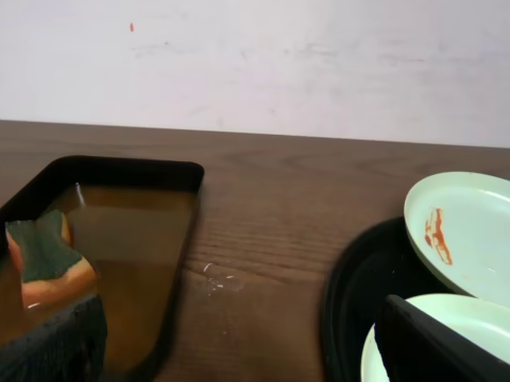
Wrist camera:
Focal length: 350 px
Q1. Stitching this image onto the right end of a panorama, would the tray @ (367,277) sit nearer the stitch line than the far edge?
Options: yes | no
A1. no

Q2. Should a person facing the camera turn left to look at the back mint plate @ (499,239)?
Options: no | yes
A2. yes

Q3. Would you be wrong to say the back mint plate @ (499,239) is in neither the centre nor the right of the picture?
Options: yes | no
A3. yes

